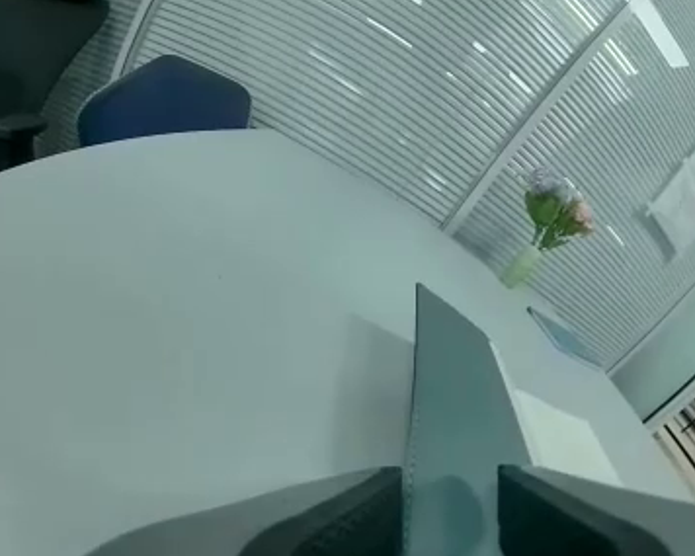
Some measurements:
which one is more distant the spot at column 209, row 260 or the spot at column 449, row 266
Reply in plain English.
The more distant is the spot at column 449, row 266.

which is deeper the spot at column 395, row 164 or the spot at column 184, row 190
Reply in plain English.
The spot at column 395, row 164 is the farther one.

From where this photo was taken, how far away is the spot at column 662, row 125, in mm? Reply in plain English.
It's about 538 mm away.

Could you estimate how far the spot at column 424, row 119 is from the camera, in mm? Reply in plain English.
711 mm, roughly.

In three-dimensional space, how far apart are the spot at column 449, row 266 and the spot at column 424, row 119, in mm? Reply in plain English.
Just about 427 mm.

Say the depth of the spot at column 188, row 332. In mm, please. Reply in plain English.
It's 164 mm away.

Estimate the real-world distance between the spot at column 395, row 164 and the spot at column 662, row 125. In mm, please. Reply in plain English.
They're about 881 mm apart.

